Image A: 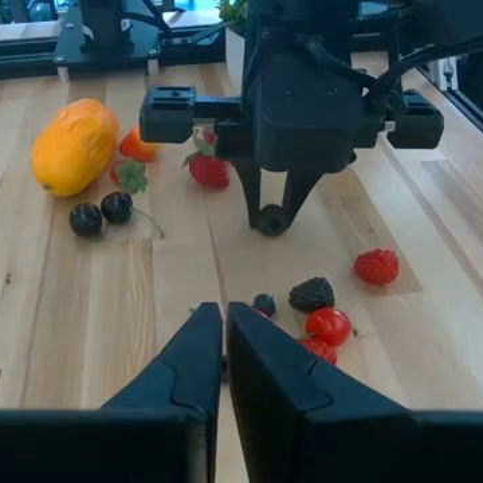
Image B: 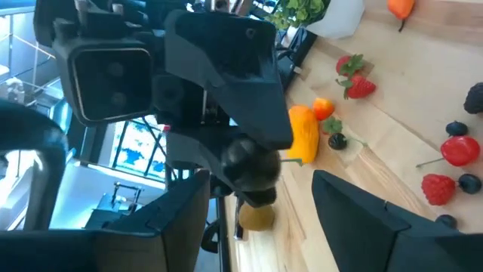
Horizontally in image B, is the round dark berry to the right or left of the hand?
Right
